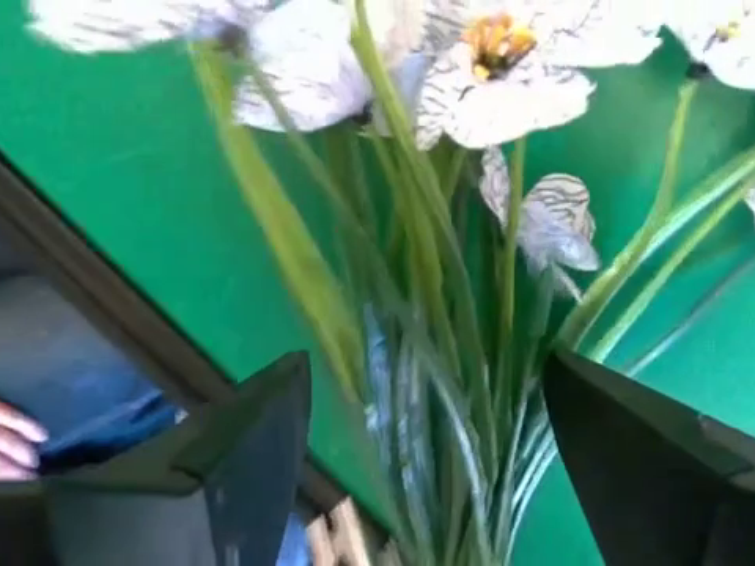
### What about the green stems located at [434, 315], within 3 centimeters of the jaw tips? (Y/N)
Y.

